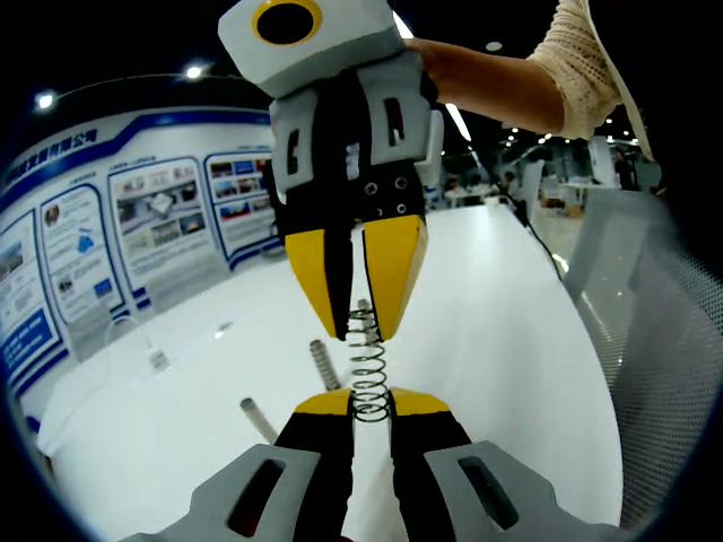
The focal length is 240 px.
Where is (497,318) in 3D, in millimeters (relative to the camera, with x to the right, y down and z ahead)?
(162, 52, 260)

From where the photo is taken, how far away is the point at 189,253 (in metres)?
1.649

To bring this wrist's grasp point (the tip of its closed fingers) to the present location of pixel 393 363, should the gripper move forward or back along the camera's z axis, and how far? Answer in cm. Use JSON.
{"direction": "forward", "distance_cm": 12.3}

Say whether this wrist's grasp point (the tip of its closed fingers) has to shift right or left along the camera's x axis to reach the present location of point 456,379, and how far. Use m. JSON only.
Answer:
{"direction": "right", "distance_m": 0.078}

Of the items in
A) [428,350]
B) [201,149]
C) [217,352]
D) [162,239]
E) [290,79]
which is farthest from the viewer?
[201,149]

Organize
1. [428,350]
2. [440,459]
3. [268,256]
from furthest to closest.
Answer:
1. [268,256]
2. [428,350]
3. [440,459]

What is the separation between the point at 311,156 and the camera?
0.311 ft

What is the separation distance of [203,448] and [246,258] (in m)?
2.302

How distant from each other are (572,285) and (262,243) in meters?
2.526

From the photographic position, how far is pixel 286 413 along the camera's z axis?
0.626 feet

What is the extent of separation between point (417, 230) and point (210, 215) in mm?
2325

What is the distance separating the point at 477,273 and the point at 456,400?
11.51 inches

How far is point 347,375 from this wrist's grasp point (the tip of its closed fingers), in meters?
0.129

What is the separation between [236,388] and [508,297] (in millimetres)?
378

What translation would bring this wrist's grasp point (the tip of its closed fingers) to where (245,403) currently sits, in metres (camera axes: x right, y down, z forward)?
(-0.086, 0.029, 0.018)

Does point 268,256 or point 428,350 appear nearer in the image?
point 428,350

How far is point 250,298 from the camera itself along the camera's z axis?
58.6 centimetres

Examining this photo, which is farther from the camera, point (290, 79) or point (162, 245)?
point (162, 245)

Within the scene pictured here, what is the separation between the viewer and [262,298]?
1.852 feet

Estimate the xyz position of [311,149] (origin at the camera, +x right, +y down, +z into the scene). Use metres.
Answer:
(-0.024, -0.057, 0.095)

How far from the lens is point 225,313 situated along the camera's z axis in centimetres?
51.2

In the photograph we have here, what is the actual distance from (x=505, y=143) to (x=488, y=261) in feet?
16.081

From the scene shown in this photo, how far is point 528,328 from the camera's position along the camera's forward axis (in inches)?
8.76

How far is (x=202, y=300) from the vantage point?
2.318 ft

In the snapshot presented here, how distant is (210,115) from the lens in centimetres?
163.2

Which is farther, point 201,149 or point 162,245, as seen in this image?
point 201,149

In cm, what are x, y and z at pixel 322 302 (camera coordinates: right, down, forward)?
(-1.8, 1.0, 9.7)
